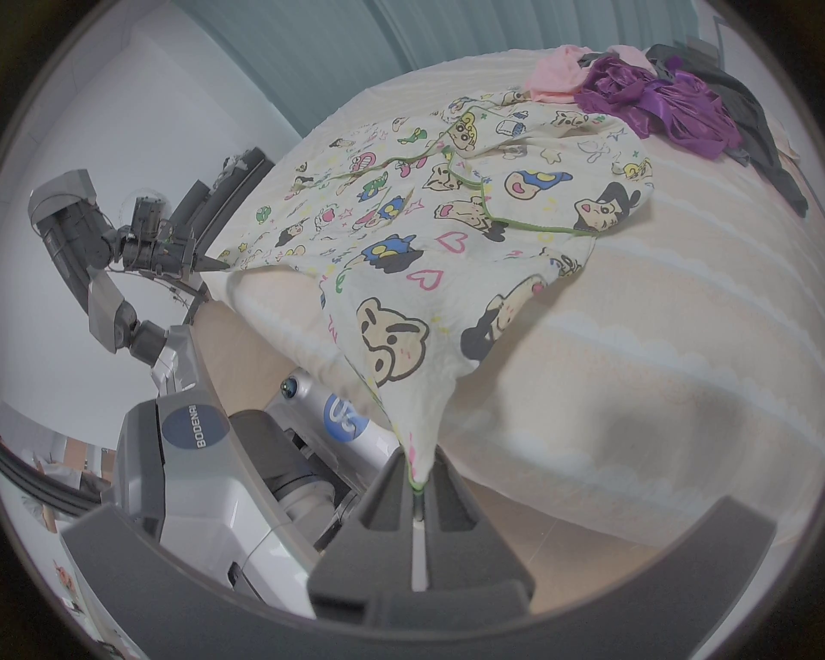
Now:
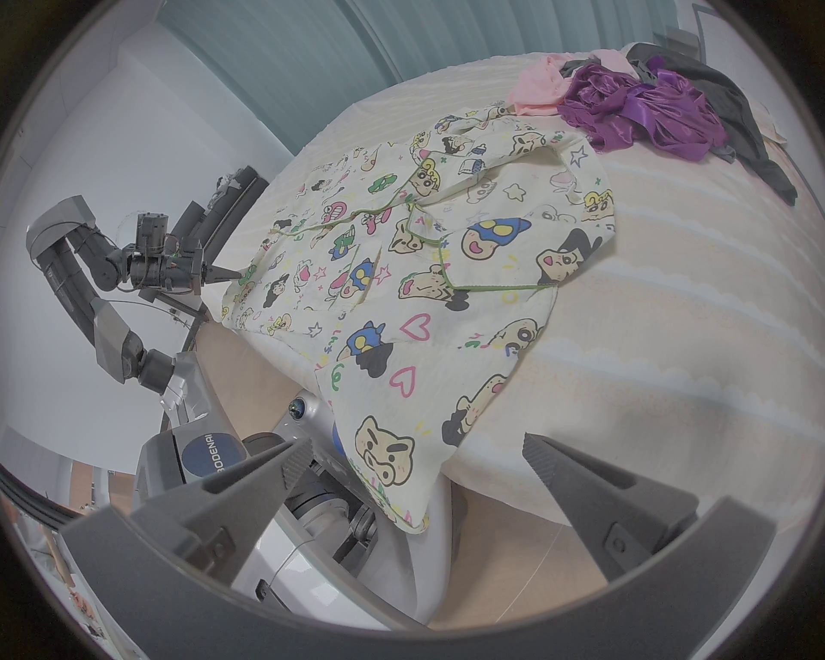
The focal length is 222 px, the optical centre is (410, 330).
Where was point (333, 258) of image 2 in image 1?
[361, 200]
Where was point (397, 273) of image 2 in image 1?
[431, 205]
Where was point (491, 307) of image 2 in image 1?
[527, 243]
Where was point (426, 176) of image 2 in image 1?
[464, 130]
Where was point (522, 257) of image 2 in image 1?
[561, 202]
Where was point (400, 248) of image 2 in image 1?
[436, 186]
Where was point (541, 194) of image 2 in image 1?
[578, 160]
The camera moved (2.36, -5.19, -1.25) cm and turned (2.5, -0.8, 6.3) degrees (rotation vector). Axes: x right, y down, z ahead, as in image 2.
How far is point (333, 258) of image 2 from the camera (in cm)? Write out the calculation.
In image 1: (361, 200)
Lens distortion: too large to triangulate
Depth by eye ≈ 26.7 cm
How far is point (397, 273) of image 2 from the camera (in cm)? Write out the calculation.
In image 1: (431, 205)
Lens distortion: too large to triangulate
Depth by eye ≈ 20.6 cm
